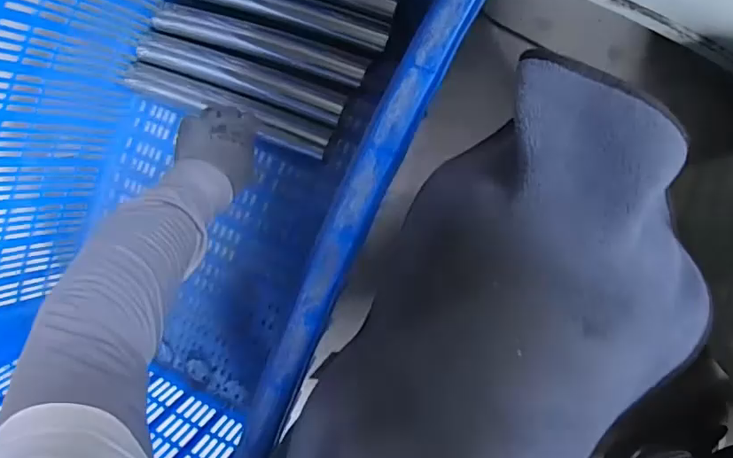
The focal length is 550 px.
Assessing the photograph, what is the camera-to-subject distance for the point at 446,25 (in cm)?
36.2

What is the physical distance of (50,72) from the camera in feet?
2.159

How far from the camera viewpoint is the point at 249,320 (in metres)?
0.806

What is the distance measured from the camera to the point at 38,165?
0.719 metres

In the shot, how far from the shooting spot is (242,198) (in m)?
0.826

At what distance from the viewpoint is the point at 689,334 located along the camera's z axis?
0.809ft

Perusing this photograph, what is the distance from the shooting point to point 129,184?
88.3cm

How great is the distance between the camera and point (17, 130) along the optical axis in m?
0.648

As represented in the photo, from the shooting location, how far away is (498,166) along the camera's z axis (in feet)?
0.866
